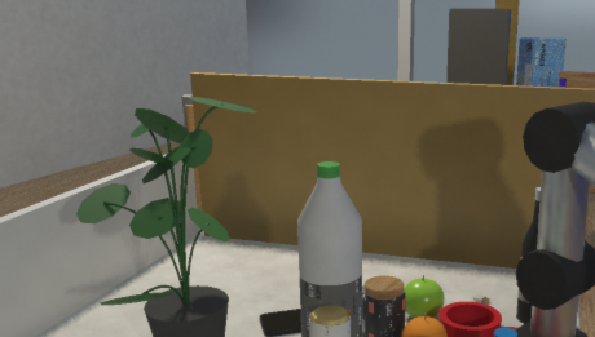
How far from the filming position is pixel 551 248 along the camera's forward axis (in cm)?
86.6

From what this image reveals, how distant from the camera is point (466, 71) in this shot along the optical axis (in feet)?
9.378

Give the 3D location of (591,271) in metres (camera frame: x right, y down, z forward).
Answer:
(0.420, 0.147, 0.876)

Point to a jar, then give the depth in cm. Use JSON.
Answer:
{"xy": [383, 311], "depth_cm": 97.2}

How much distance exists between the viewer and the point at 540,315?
899 mm

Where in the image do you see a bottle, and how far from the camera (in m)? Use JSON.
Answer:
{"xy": [330, 260], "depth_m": 0.854}

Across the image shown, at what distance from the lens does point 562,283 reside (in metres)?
0.844

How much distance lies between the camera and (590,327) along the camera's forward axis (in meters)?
2.226

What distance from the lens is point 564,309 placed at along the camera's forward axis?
878 mm

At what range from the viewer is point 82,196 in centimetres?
118.3

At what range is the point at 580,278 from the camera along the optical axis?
0.858 m
